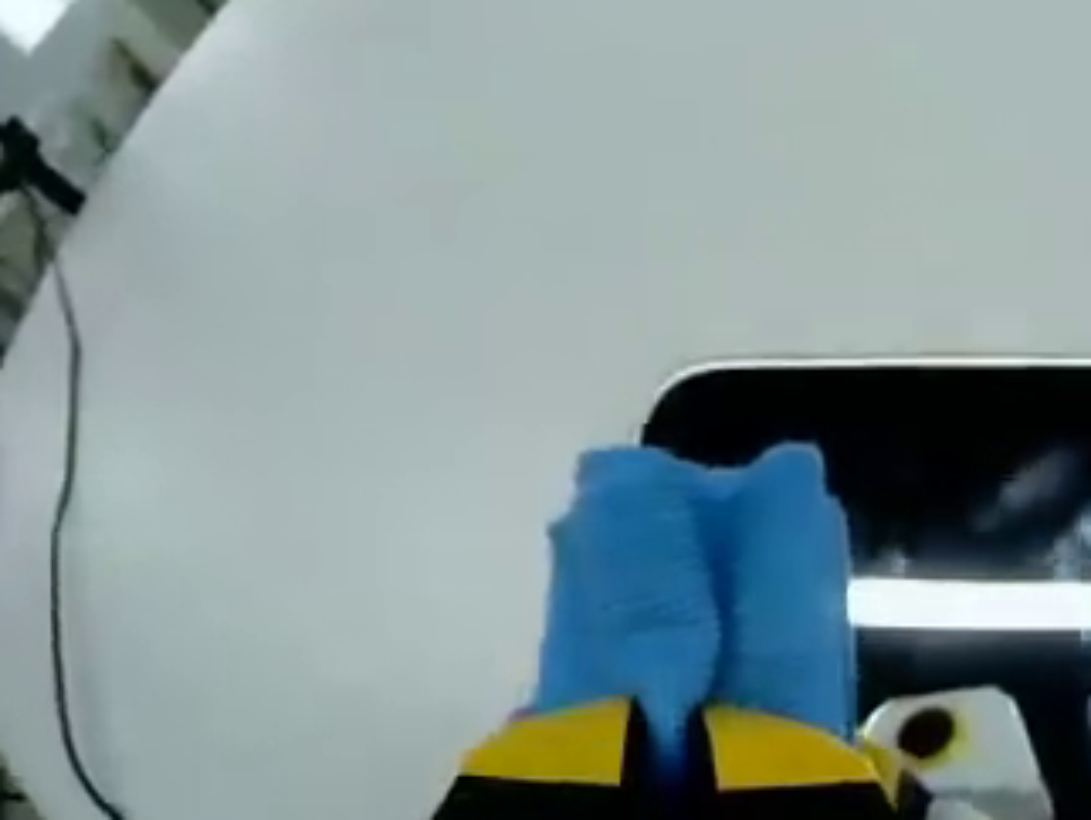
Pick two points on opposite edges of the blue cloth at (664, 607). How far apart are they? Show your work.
Real size ≈ 4.9 cm
Opposite edges: (551, 610), (843, 604)
Size in pixels = sqrt((843 - 551)^2 + (610 - 604)^2) = 292 px
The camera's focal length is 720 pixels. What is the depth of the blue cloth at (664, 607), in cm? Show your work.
Distance = focal length * real size / size in pixels = 720 * 4.9 / 292 = 12.1 cm
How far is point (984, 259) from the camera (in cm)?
15.5
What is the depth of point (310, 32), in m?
0.431
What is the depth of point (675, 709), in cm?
10.0
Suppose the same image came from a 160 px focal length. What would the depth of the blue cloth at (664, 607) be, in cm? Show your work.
Distance = focal length * real size / size in pixels = 160 * 4.9 / 292 = 2.7 cm
